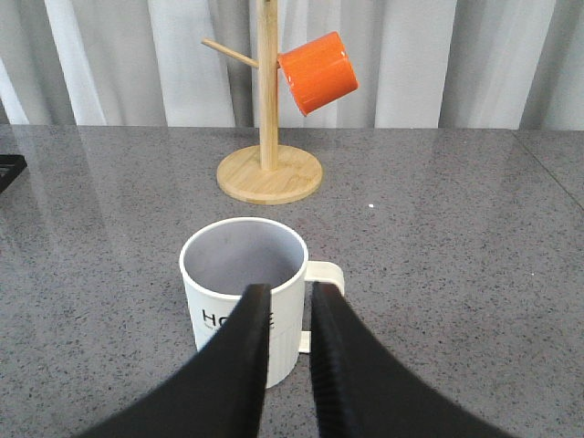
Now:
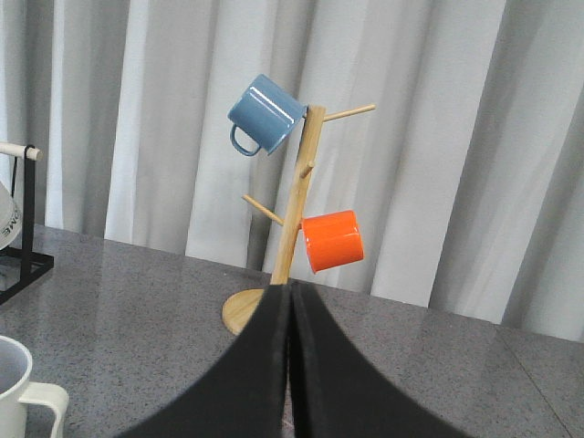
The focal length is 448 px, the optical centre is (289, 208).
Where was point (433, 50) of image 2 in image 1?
out of view
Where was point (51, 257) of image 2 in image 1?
[21, 156]
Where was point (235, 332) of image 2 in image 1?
[234, 195]
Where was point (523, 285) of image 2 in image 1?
[542, 81]
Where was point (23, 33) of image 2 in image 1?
out of view
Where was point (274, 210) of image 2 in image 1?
[249, 53]
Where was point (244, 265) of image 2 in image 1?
[232, 125]
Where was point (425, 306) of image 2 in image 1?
[435, 126]
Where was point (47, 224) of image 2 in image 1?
[12, 122]
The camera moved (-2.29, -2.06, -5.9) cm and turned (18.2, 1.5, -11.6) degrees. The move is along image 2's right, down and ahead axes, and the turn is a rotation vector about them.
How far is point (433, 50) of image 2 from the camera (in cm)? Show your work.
Same point in image 1: out of view, so can't triangulate
Depth ≈ 63.8 cm
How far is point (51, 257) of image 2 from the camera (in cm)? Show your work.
Same point in image 1: (21, 156)
Lens distortion: small
With the camera's turn undone = (21, 156) rotated by (-18.2, -1.5, 11.6) degrees = (8, 244)
Parallax in x = 8 - 51 = -43 px
Pixels from centre = 8 - 289 = -281 px
Depth = (focal length × move right - pixels from centre × move ahead) / parallax = (448 × (-2.29) - (-281) × (-5.9)) / (-43) = (-1025.92 - 1657.9) / (-43) = -2683.82 / (-43) = 62.4 cm
